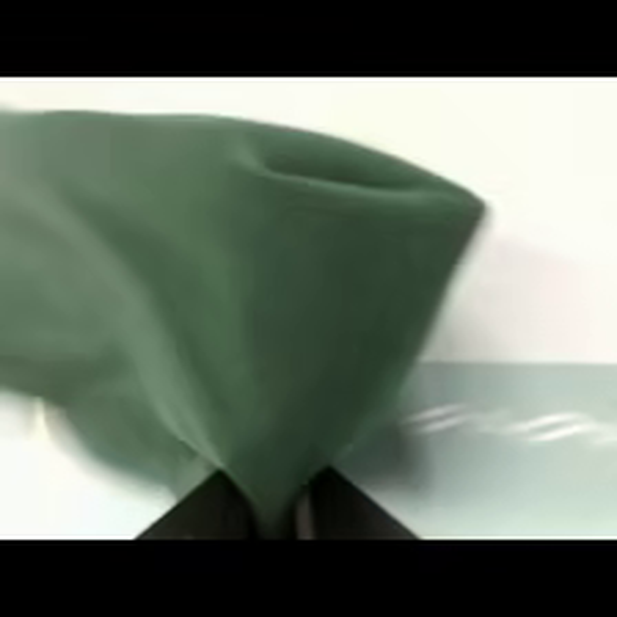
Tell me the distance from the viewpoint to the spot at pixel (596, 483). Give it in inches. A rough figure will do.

I'd estimate 7 inches.

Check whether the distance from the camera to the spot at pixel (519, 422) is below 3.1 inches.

No

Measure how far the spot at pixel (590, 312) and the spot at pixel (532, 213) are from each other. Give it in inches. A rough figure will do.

About 1 inch apart.

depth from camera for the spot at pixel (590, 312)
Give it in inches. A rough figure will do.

About 6 inches.

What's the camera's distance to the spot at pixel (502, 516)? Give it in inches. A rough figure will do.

Roughly 8 inches.

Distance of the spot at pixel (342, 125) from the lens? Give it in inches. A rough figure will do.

It's 8 inches away.

